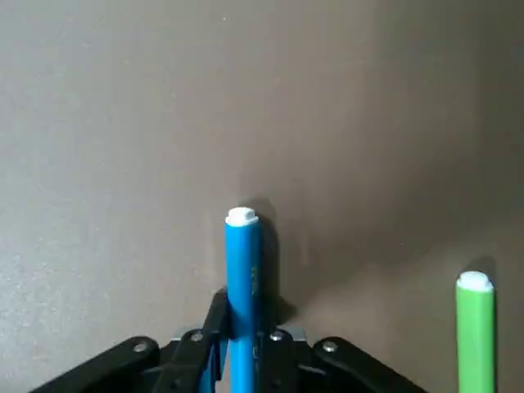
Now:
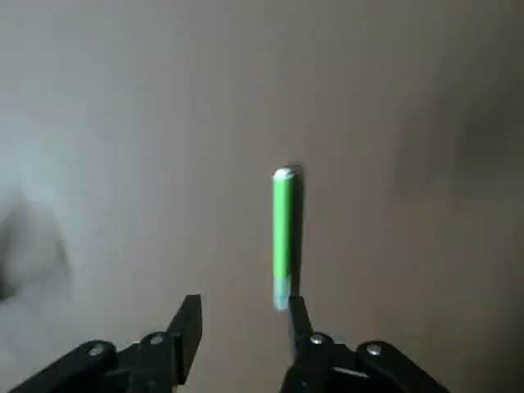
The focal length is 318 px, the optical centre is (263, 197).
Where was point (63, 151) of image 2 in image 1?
[92, 285]
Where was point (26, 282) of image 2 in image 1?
out of view
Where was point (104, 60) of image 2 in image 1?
[175, 125]
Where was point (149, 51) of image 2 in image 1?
[254, 105]
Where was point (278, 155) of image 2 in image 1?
[464, 248]
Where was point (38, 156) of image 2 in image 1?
[43, 300]
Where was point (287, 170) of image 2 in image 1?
[479, 271]
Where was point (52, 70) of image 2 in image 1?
[79, 149]
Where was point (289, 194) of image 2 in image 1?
[493, 310]
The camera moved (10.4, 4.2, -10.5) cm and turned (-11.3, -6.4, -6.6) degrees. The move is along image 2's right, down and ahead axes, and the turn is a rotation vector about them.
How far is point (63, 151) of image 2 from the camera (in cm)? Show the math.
In image 1: (92, 285)
Lens distortion: small
With the camera's turn undone = (92, 285) rotated by (11.3, 6.4, 6.6) degrees = (135, 201)
Shift in x = 135 - 63 = 72 px
Pixels from centre = 135 - 263 = -128 px
Depth = (focal length * move right - pixels from centre * move ahead) / shift = (318 * 10.4 - (-128) * (-10.5)) / 72 = (3307.2 - 1344) / 72 = 1963.2 / 72 = 27.3 cm
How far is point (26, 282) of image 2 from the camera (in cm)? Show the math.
In image 1: out of view, so can't triangulate
Depth by eye ≈ 31.5 cm
